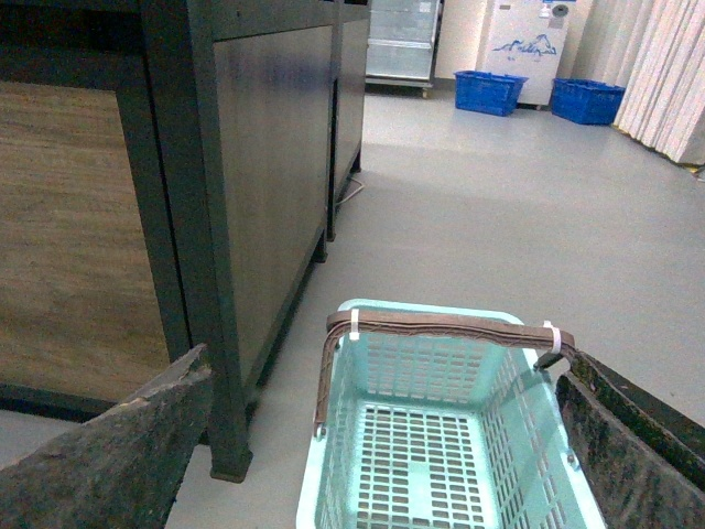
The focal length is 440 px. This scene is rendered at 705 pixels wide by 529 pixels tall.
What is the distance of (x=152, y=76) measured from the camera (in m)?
0.360

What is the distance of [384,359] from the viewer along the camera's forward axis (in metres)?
0.725

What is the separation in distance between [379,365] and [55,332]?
0.465 m

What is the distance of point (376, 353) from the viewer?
0.718 m

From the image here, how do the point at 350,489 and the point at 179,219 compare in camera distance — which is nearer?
the point at 179,219

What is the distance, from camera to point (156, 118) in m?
0.379

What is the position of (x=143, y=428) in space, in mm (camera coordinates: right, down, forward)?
(-36, 27, 75)

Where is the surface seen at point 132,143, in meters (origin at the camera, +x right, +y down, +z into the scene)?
(-0.199, -0.115, 0.396)

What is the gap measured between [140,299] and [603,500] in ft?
1.660

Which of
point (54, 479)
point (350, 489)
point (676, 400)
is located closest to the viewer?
point (54, 479)

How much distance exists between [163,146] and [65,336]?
32.2cm

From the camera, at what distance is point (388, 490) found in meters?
0.639

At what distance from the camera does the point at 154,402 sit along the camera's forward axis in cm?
7.8

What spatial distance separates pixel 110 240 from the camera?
1.524ft

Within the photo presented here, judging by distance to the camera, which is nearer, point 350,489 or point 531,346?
point 531,346

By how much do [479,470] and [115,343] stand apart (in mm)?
549

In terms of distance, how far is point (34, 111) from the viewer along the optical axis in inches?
15.80

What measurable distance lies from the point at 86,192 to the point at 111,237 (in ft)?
0.168

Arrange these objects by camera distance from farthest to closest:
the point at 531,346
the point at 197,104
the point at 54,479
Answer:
the point at 531,346 → the point at 197,104 → the point at 54,479

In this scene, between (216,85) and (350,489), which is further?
(350,489)

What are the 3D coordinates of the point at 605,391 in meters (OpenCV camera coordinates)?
(0.050, 0.024, 0.085)

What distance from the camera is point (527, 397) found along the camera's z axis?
0.587 m

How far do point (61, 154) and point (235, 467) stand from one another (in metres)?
0.447
